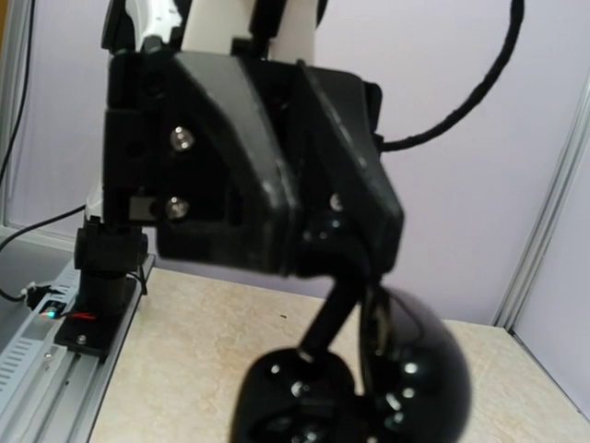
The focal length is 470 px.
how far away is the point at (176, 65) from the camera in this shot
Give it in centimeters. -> 12.7 centimeters
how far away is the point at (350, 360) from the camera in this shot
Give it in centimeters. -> 67.2 centimeters
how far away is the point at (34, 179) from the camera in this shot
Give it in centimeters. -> 77.3 centimeters
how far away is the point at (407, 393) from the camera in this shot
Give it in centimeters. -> 8.6 centimeters
